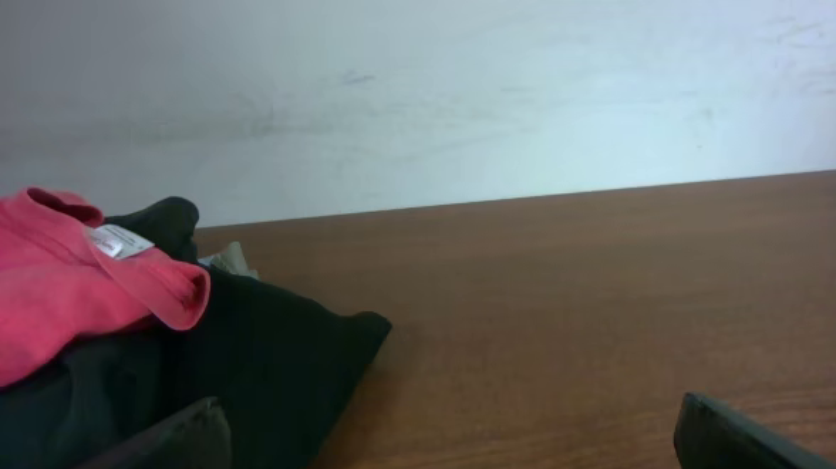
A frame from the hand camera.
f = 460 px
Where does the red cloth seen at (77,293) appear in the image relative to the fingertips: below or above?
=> above
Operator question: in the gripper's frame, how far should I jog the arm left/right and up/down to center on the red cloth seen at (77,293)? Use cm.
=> left: 19.0 cm, down: 4.5 cm
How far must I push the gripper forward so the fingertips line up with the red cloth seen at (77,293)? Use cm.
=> around 12.6 cm
